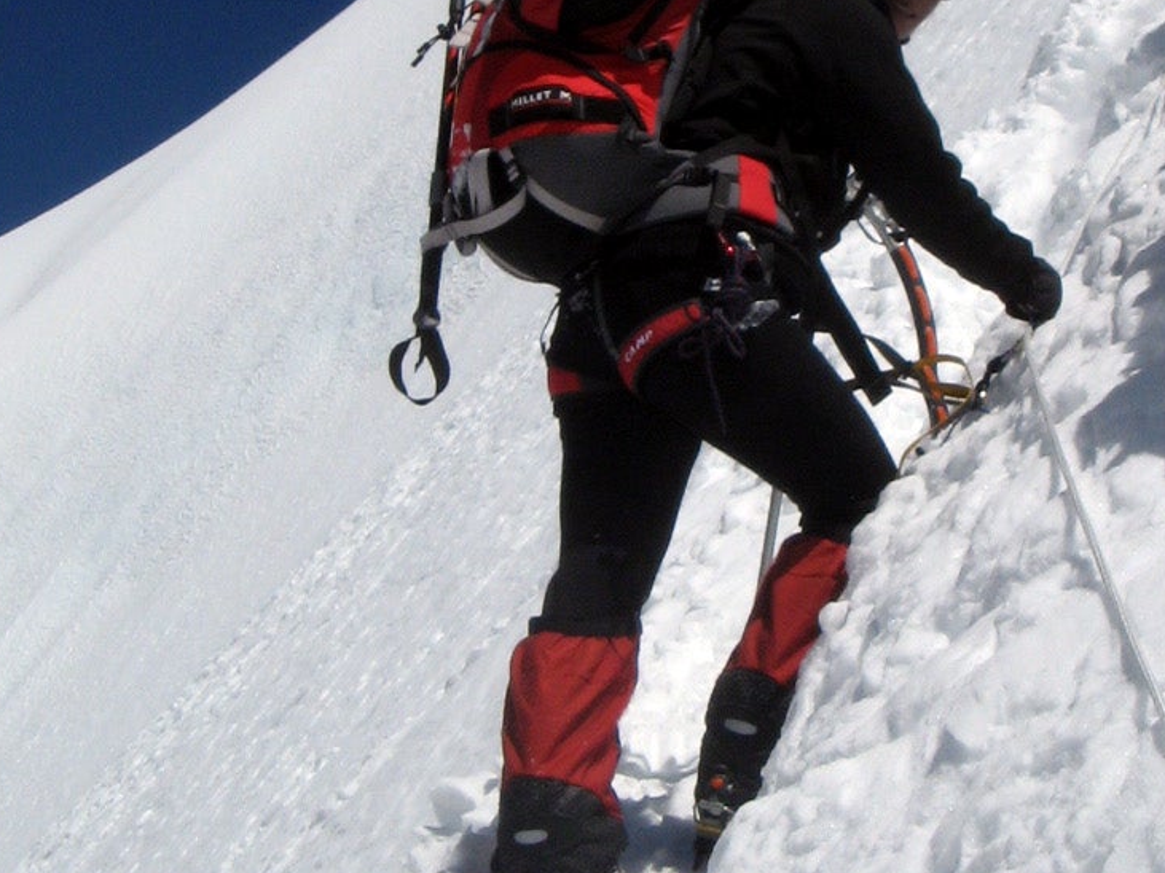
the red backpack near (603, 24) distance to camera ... 2.72 m.
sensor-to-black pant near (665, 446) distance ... 2.86 m.
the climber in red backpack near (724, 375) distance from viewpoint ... 2.77 m.
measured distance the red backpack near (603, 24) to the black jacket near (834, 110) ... 0.37 m.
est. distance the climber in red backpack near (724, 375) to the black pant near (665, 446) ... 0.16 m.
